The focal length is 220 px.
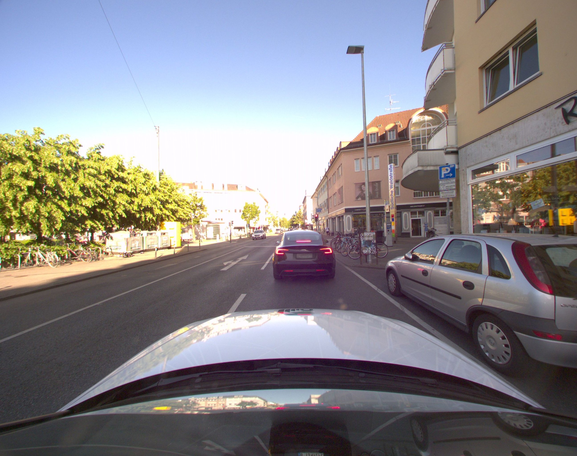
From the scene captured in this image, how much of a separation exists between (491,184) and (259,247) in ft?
46.9

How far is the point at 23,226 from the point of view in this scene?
9960mm

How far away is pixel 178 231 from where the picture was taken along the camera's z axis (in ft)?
65.6

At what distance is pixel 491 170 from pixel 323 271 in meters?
7.89

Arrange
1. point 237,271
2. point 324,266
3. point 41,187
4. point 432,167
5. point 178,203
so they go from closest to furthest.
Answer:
point 324,266, point 237,271, point 432,167, point 41,187, point 178,203

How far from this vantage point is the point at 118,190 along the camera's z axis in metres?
14.9

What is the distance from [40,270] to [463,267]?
1509cm

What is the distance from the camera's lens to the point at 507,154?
6694 mm

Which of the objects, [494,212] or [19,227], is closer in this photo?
[494,212]

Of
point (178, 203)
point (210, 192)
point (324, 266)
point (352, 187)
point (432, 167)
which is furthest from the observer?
point (210, 192)

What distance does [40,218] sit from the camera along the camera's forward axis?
10419mm

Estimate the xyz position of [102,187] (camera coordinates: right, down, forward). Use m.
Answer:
(-11.08, -2.27, 12.61)

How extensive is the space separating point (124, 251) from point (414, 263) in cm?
1665

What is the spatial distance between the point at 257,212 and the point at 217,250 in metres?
34.8

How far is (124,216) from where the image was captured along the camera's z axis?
14441 millimetres

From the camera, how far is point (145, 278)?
7.33 m

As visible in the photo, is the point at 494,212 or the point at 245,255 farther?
the point at 245,255

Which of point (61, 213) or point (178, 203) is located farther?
point (178, 203)

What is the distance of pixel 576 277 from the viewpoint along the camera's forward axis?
202cm

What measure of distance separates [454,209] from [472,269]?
1017 cm

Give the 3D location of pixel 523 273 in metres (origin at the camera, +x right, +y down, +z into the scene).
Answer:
(2.26, 0.46, 2.12)

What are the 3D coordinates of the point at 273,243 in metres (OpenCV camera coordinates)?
(-1.94, 1.69, 22.19)

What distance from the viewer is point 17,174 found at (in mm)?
9854
